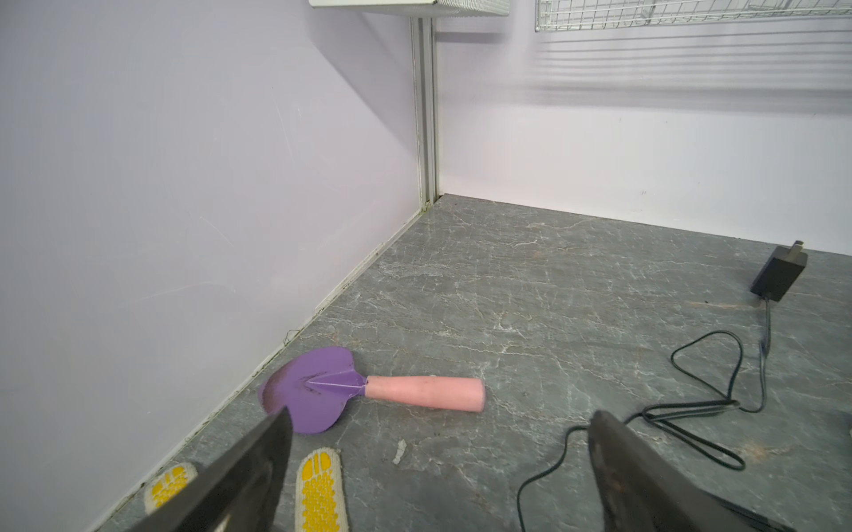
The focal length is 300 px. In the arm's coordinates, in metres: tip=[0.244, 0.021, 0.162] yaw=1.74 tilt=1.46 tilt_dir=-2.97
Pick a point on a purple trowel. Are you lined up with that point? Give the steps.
Purple trowel: pixel (369, 389)
Spot straight below the gripper: below the picture
Offset right in the picture ~ -0.051 m
Offset up in the picture ~ 0.107 m
Picture right, in the arm's axes = (cos(yaw), sin(yaw)) = (cos(1.74), sin(1.74)) = (-0.168, 0.986)
Picture up, in the arm's axes = (-sin(yaw), cos(yaw)) = (-0.986, -0.168)
Move = offset right * picture right + offset up * picture up = -0.051 * (-0.168, 0.986) + 0.107 * (-0.986, -0.168) = (-0.097, -0.068) m
Goal = tip + move = (0.244, 0.021) + (-0.097, -0.068) = (0.147, -0.047) m
Distance to move = sqrt((-0.097)**2 + (-0.068)**2) = 0.118 m
Lined up (within 0.02 m)? 0.118 >= 0.02, so no
